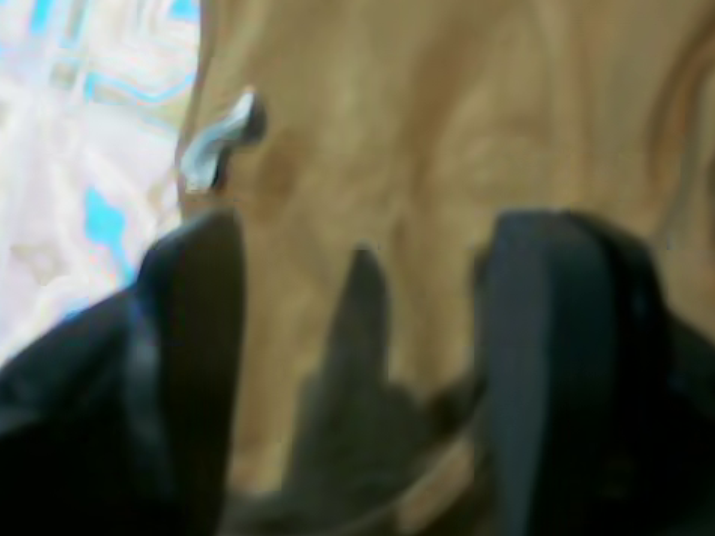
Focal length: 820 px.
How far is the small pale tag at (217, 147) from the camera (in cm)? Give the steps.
Physical size: about 3.1 cm
Endpoints: (183, 188), (256, 102)
Apparent size = sqrt((256 - 183)^2 + (188 - 102)^2) = 113 px
Depth = focal length * physical size / apparent size = 820 * 3.1 / 113 = 22.5 cm
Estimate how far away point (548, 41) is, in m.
0.205
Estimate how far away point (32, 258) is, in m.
0.239
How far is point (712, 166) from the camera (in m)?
0.199
